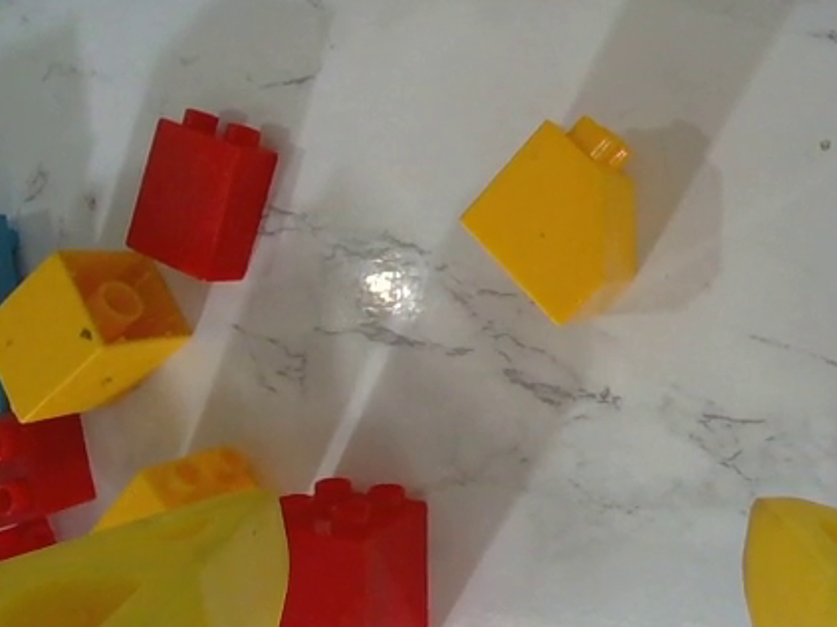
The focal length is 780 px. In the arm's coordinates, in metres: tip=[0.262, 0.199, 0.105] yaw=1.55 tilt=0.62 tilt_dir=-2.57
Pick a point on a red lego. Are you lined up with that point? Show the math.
Red lego: at (350, 588)
Going straight down, the gripper lands at: (670, 419)
Offset right in the image ~ -0.065 m
Offset up in the image ~ -0.036 m
Image right, in the arm's axes = (cos(yaw), sin(yaw)) = (cos(1.55), sin(1.55)) = (0.021, 1.000)
Image up, in the arm's axes = (-sin(yaw), cos(yaw)) = (-1.000, 0.021)
Move = offset right * image right + offset up * image up = -0.065 * (0.021, 1.000) + (-0.036) * (-1.000, 0.021) = (0.035, -0.066) m
Target = tip + move = (0.262, 0.199) + (0.035, -0.066) = (0.297, 0.133) m
Length of the move = sqrt(0.035**2 + (-0.066)**2) = 0.075 m
Lined up (within 0.02 m)? 0.075 >= 0.02, so no
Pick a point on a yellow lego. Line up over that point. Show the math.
Yellow lego: at (556, 219)
Going straight down, the gripper lands at: (670, 419)
Offset right in the image ~ -0.016 m
Offset up in the image ~ 0.044 m
Image right, in the arm's axes = (cos(yaw), sin(yaw)) = (cos(1.55), sin(1.55)) = (0.021, 1.000)
Image up, in the arm's axes = (-sin(yaw), cos(yaw)) = (-1.000, 0.021)
Move = offset right * image right + offset up * image up = -0.016 * (0.021, 1.000) + 0.044 * (-1.000, 0.021) = (-0.044, -0.015) m
Target = tip + move = (0.262, 0.199) + (-0.044, -0.015) = (0.218, 0.184) m
Length of the move = sqrt((-0.044)**2 + (-0.015)**2) = 0.046 m
Lined up before the move (within 0.02 m)? 0.046 >= 0.02, so no
